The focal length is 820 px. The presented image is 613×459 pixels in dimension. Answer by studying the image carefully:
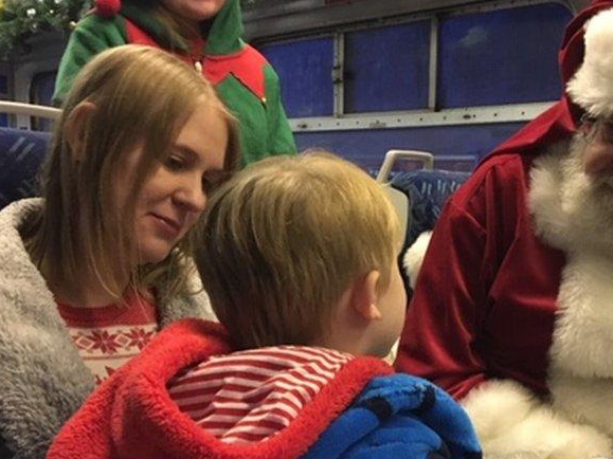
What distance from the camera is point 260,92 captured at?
84.1 inches

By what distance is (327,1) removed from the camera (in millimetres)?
4422

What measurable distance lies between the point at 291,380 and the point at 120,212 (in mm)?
474

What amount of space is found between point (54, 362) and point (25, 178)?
54 cm

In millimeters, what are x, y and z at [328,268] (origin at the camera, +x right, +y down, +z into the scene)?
(26, 45, 946)

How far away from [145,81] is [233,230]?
351 millimetres

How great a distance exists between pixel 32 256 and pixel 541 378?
90 centimetres

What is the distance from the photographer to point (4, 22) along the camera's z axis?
6077 mm

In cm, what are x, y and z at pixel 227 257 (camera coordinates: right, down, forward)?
(-9, 3, 96)

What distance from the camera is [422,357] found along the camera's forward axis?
4.81 feet

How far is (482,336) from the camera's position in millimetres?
1539

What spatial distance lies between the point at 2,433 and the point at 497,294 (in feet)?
2.82

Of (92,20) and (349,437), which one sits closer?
(349,437)

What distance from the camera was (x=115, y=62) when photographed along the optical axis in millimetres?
1216

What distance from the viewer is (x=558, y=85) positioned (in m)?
3.62

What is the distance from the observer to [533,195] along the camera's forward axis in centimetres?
148

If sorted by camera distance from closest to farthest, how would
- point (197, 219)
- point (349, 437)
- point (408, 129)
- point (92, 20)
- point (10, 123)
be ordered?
point (349, 437) < point (197, 219) < point (92, 20) < point (408, 129) < point (10, 123)

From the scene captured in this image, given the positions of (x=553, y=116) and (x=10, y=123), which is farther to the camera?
(x=10, y=123)

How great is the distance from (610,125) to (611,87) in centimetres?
8

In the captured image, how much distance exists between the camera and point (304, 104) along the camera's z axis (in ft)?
16.1

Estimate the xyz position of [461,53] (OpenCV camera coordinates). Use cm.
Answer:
(77, -88, 403)

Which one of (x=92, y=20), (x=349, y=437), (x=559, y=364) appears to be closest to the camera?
(x=349, y=437)

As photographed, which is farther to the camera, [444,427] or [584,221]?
[584,221]
